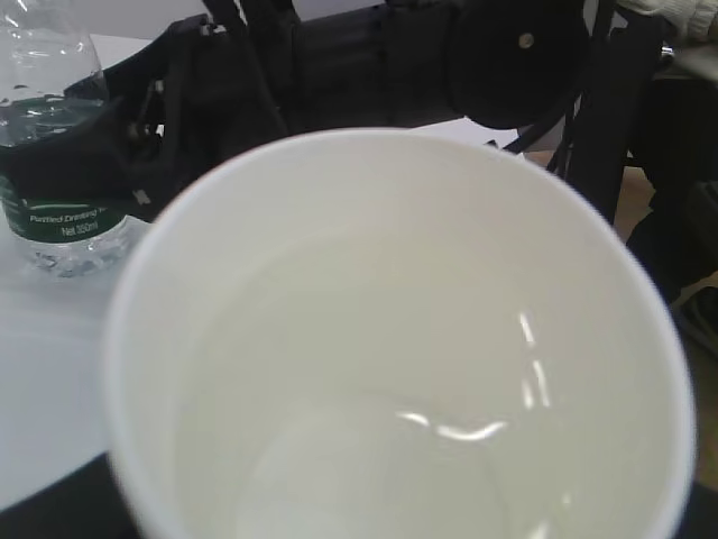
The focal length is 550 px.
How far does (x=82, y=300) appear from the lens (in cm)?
30.8

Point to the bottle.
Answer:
[51, 101]

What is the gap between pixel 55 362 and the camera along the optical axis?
27.4 centimetres

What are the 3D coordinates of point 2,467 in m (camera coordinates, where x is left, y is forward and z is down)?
(0.146, 0.228, 0.089)

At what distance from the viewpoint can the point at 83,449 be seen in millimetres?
239

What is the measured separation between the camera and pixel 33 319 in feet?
0.966

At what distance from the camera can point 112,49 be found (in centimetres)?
59.5

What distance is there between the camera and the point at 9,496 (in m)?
0.218

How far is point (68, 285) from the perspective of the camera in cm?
31.7

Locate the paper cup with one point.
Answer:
(393, 338)

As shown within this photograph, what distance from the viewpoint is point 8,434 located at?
0.795 ft

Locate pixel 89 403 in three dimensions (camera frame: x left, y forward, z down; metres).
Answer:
(0.125, 0.257, 0.070)
